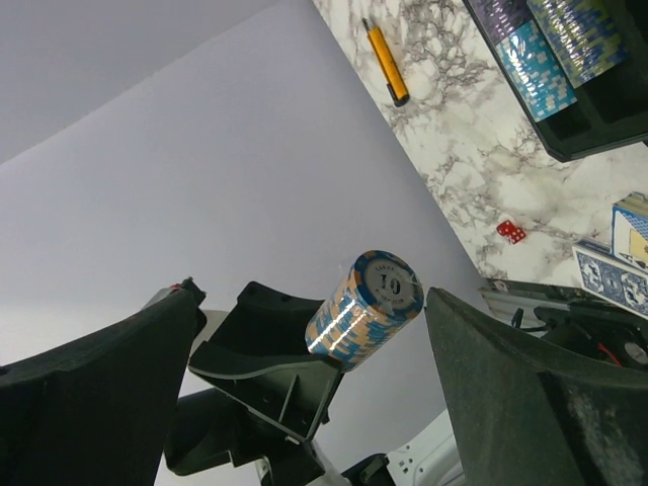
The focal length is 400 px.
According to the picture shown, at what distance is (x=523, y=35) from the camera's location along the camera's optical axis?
0.28 meters

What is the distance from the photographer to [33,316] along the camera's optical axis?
78.2 cm

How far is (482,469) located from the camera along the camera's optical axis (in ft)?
0.32

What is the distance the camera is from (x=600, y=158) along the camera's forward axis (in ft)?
1.19

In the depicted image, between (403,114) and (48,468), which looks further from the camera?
(403,114)

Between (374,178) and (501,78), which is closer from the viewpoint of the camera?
(501,78)

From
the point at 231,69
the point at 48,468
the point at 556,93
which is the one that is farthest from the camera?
the point at 231,69

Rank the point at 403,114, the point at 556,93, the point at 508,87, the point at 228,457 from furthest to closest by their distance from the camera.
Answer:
the point at 403,114
the point at 508,87
the point at 228,457
the point at 556,93

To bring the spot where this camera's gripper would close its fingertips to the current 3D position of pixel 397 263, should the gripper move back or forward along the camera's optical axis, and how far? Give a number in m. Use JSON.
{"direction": "forward", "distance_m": 0.053}

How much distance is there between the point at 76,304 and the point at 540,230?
83.9 cm

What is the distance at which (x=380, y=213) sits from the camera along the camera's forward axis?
2.711ft

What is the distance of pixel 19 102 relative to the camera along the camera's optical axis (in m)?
0.71

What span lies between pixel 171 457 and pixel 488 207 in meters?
0.53

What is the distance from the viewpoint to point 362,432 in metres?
0.80

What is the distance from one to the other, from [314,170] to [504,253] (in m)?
0.40

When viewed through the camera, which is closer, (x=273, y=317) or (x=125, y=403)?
(x=125, y=403)

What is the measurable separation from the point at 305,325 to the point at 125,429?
0.630 ft

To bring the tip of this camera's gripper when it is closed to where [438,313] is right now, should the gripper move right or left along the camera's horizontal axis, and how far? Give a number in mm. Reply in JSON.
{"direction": "right", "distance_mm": 43}

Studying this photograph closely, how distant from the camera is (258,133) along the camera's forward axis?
2.701ft

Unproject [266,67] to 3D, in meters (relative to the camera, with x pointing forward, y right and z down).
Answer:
(0.831, -0.127, -0.376)

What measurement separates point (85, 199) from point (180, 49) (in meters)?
0.36

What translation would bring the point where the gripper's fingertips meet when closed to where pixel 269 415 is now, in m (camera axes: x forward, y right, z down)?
(0.116, -0.033, 0.094)

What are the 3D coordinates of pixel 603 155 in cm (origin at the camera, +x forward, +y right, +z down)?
(35.7, 25.2, -8.2)

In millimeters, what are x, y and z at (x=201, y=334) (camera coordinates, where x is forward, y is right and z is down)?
(315, -100, 71)

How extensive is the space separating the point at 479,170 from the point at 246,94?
0.51 m

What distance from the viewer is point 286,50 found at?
2.738 ft

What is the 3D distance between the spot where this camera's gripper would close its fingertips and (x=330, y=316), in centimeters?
6.1
